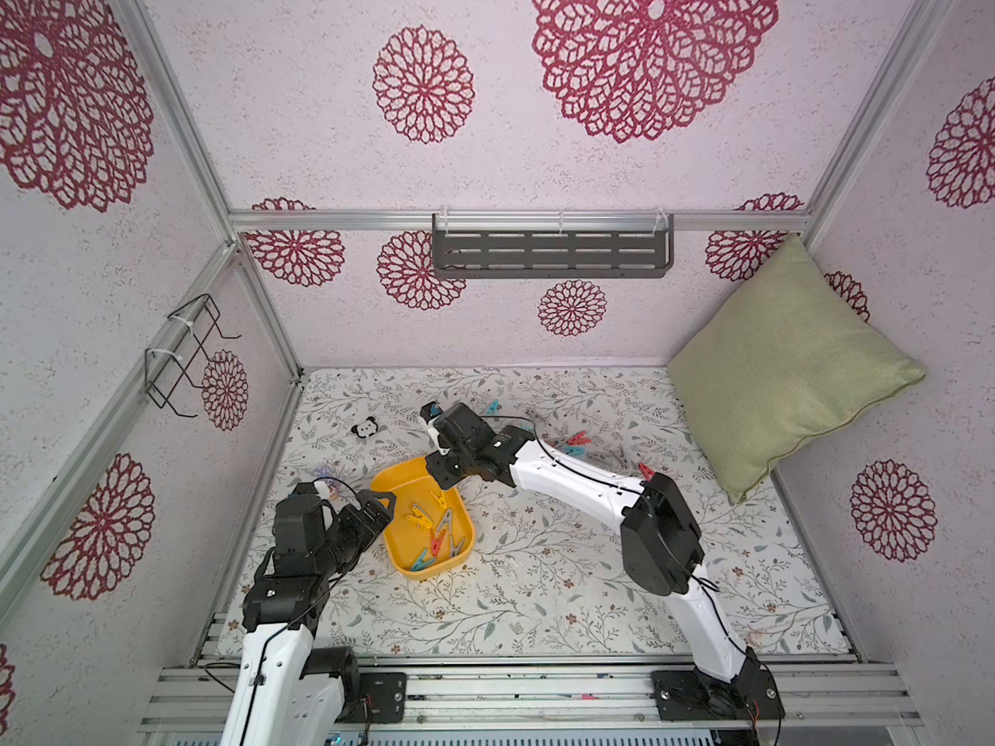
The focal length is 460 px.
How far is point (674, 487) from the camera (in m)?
0.559
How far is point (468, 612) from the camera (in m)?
0.849
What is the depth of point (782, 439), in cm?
88.5
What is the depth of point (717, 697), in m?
0.652
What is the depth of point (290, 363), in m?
1.230
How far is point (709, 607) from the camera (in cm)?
60.1
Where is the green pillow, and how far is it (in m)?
(789, 358), 0.865 m
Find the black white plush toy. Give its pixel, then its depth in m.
(364, 429), 1.090 m
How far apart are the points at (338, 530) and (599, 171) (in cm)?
80.6
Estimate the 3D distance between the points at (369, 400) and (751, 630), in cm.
95.2
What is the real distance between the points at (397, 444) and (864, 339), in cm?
93.6
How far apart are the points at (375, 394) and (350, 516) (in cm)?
54.2
